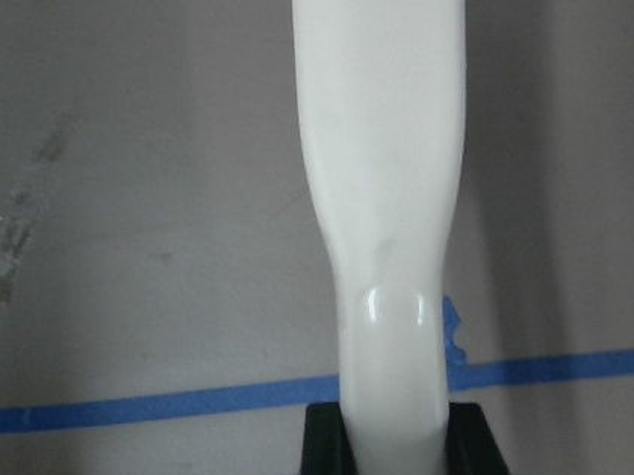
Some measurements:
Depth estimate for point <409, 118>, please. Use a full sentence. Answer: Seen from the camera, point <409, 118> lies at a depth of 16.2 centimeters.
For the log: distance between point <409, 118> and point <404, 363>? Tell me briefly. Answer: The straight-line distance between point <409, 118> and point <404, 363> is 5.6 centimeters.
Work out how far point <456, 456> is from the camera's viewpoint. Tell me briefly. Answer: The camera is separated from point <456, 456> by 14.5 centimeters.
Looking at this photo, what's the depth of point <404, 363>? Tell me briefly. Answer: The depth at point <404, 363> is 16.0 centimeters.
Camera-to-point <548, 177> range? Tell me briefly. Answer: Point <548, 177> appears at a camera distance of 27.8 centimeters.
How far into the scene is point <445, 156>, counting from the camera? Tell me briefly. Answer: Point <445, 156> sits 16.5 centimeters from the camera.
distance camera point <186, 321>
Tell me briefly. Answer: The depth at point <186, 321> is 29.1 centimeters.
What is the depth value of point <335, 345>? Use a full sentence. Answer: In this image, the depth of point <335, 345> is roughly 28.7 centimeters.
